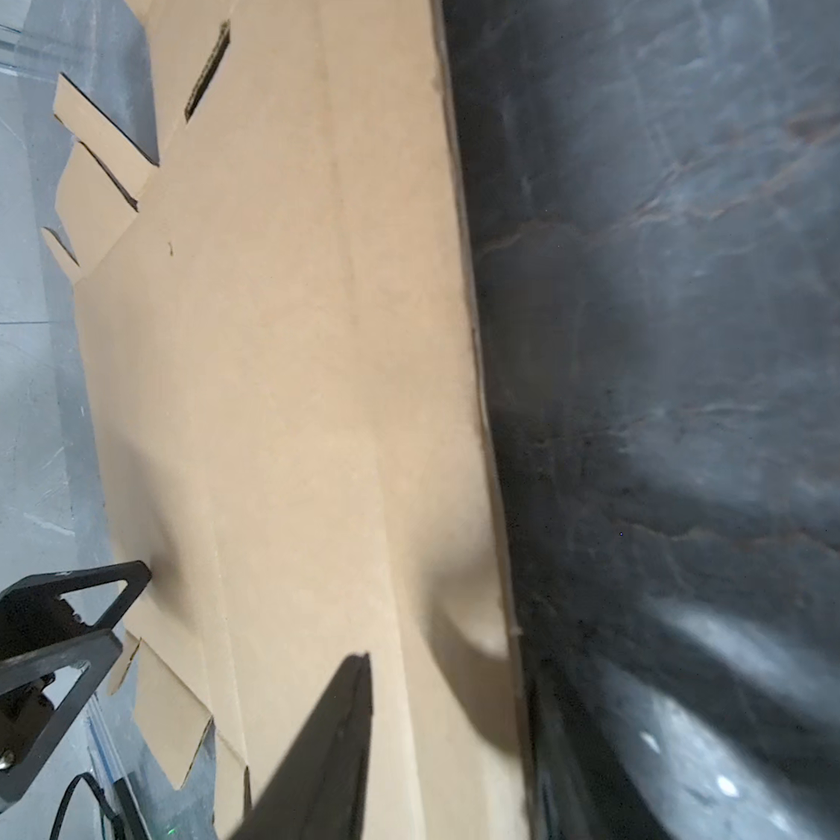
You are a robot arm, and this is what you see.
Input: how much to move the arm left or right and up or down so it lines up with the cardboard seen at [274, 297]
Output: Left: 1.9 inches, up: 1.8 inches.
Input: Forward gap along the approach axis between gripper tips and the cardboard seen at [274, 297]?
Output: Roughly 3.1 inches.
